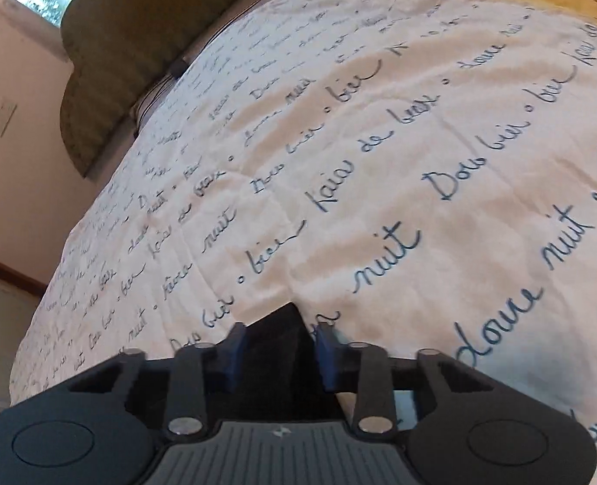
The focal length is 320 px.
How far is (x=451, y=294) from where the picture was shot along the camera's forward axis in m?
0.130

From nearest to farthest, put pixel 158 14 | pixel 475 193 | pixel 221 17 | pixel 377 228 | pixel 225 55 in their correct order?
pixel 475 193 → pixel 377 228 → pixel 225 55 → pixel 158 14 → pixel 221 17

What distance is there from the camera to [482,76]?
6.57 inches

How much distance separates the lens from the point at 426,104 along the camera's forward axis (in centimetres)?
18.3

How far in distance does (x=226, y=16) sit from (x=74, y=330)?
4.069ft

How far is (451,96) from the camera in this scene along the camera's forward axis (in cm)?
17.5

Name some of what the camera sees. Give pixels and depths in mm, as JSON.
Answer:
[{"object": "bedspread", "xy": [415, 159], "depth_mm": 169}, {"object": "olive padded headboard", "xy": [120, 51], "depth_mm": 966}, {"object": "pants", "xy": [280, 333], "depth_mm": 156}]

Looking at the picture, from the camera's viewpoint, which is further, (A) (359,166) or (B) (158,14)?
(B) (158,14)

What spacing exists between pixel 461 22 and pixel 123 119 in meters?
1.333

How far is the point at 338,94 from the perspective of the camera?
0.762 feet

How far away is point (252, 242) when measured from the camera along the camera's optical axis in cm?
22.4

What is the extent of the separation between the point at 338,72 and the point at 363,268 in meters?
0.173

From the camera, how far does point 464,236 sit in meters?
0.136

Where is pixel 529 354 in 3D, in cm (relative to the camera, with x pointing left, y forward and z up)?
(-9.1, 9.6, -4.2)

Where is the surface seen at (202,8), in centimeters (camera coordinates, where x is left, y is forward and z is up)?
(37.2, 100.7, 94.9)

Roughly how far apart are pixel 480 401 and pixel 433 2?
35.4 cm

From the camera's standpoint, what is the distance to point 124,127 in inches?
46.29

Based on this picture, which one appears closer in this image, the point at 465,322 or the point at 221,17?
the point at 465,322
